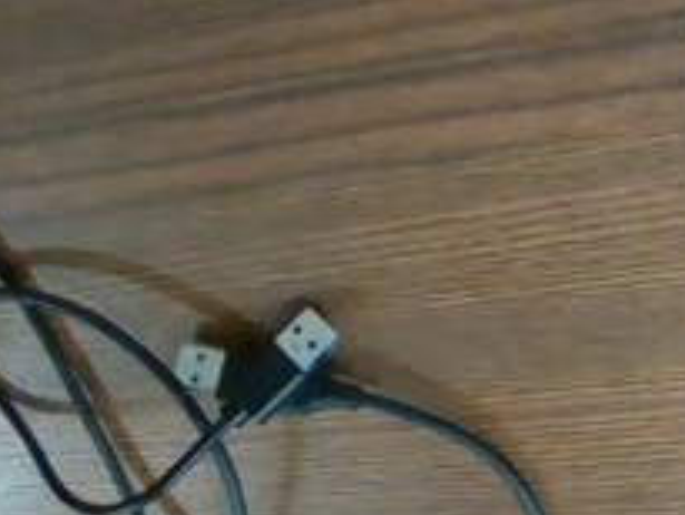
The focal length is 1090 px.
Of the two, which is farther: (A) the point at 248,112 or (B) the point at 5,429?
(B) the point at 5,429

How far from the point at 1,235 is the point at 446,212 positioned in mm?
122

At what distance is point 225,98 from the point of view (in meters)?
0.261

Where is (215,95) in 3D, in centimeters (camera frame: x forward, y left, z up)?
(26.2, 3.0, 3.8)

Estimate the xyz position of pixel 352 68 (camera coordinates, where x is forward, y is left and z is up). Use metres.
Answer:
(0.250, -0.002, 0.042)

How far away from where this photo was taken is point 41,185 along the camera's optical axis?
284 millimetres

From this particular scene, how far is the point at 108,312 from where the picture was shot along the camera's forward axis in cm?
29.3

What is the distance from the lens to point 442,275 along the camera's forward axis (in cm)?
26.2

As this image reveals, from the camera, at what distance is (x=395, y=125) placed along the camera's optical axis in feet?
0.827

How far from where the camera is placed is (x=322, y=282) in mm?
272

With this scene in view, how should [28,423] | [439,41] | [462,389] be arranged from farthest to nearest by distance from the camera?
[28,423] > [462,389] > [439,41]

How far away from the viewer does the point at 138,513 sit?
315mm

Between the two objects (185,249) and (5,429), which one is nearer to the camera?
(185,249)

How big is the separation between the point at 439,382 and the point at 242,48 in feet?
0.308

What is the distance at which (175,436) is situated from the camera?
0.303 metres

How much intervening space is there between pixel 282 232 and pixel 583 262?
73 millimetres

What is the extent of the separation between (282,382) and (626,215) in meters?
0.095

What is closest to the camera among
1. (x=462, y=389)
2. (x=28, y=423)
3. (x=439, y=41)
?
(x=439, y=41)

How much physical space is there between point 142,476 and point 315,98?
0.126 metres

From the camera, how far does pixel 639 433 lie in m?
0.262

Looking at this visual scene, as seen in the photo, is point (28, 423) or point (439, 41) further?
point (28, 423)

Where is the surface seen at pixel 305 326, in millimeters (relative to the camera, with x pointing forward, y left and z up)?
(275, 9, -18)
